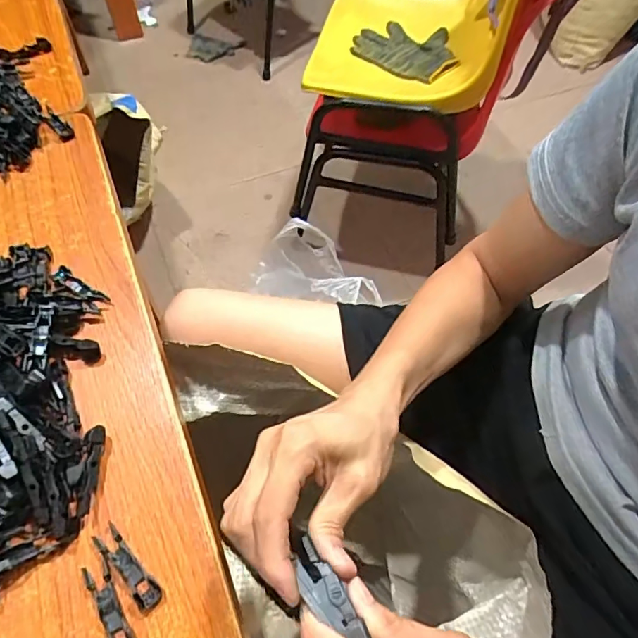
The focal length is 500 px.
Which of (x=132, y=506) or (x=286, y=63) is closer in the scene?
(x=132, y=506)

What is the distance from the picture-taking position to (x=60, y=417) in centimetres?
33.8

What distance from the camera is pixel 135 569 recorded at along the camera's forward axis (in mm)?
296

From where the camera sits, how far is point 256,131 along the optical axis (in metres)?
1.45

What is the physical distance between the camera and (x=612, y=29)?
1.71 m

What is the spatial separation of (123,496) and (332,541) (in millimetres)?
151

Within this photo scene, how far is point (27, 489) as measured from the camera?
29.9 cm

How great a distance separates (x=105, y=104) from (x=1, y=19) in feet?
1.34

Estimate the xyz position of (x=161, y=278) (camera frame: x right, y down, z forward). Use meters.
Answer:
(-0.353, -0.091, 1.115)

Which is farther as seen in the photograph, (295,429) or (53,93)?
(53,93)

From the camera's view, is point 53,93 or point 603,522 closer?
point 603,522

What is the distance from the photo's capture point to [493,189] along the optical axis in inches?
51.45

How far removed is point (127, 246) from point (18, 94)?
0.24 metres

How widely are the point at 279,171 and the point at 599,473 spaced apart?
1.21 metres

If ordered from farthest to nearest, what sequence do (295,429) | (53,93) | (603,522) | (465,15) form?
(465,15)
(53,93)
(603,522)
(295,429)

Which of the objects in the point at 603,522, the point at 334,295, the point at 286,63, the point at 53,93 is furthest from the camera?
the point at 286,63

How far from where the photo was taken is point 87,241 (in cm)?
42.4

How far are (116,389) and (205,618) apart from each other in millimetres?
163

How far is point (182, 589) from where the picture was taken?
0.957 ft

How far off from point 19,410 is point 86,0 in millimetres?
2051

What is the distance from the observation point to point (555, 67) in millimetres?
1692

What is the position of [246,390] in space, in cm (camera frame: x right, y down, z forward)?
(-7.2, 7.0, 49.0)

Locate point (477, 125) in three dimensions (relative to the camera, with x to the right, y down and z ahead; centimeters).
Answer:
(28.1, -34.4, 88.5)
